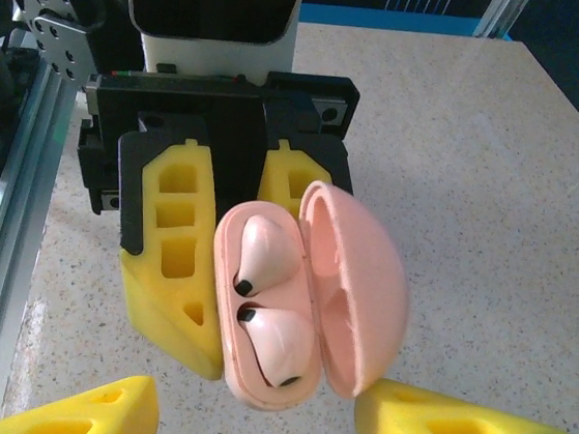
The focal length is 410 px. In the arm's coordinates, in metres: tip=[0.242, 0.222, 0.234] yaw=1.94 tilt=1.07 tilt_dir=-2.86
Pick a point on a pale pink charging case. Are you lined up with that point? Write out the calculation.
Pale pink charging case: at (239, 357)
Where the gripper would land if lowered straight down: (255, 396)
Gap right in the image ≈ -0.005 m
Gap up in the image ≈ 0.005 m
Image right, in the arm's axes = (cos(yaw), sin(yaw)) = (cos(1.94), sin(1.94)) = (-0.361, 0.933)
Image up, in the arm's axes = (-sin(yaw), cos(yaw)) = (-0.933, -0.361)
Move = gap right × image right + gap up × image up = -0.005 × (-0.361, 0.933) + 0.005 × (-0.933, -0.361) = (-0.003, -0.006) m
New position = tip + move = (0.242, 0.222) + (-0.003, -0.006) = (0.239, 0.216) m
Length of the move = √((-0.003)² + (-0.006)²) = 0.007 m
Lined up (within 0.02 m)? 0.007 < 0.02, so yes
